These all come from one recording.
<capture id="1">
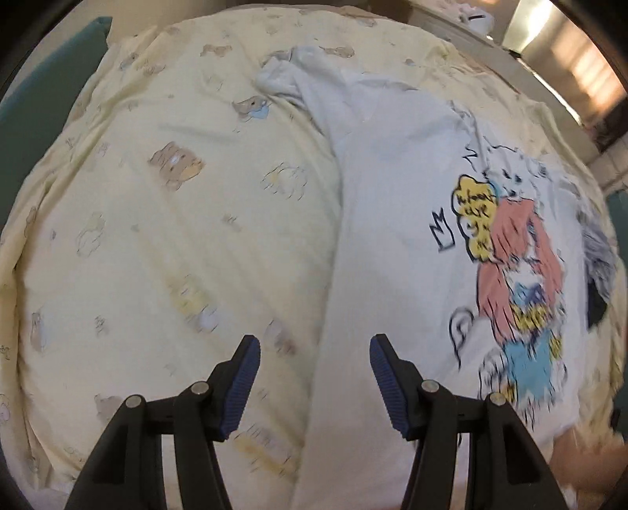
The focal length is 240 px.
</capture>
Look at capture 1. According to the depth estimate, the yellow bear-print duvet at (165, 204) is 19.6 centimeters from the camera.
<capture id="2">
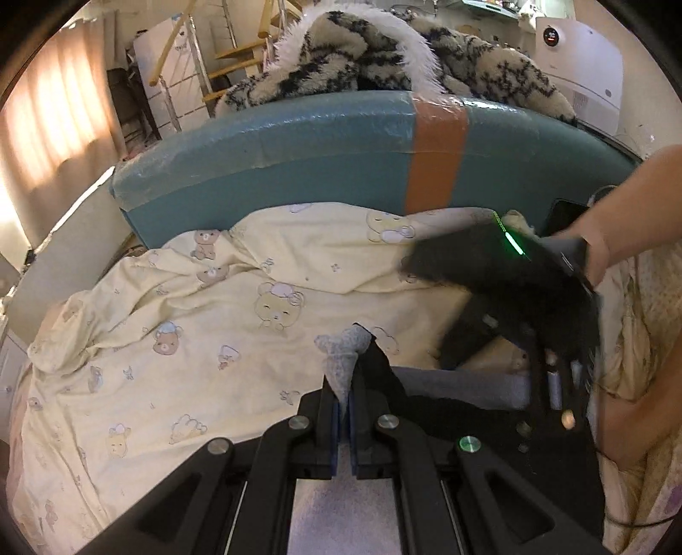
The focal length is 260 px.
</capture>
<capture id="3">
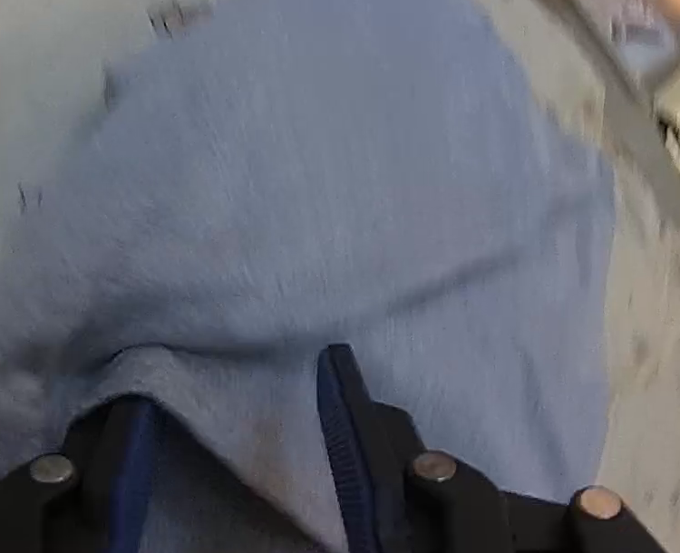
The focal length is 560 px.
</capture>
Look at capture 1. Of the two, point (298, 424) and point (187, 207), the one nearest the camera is point (298, 424).
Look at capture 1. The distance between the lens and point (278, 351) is 18.0 centimeters.
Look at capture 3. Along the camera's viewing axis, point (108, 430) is 8.5 centimeters out.
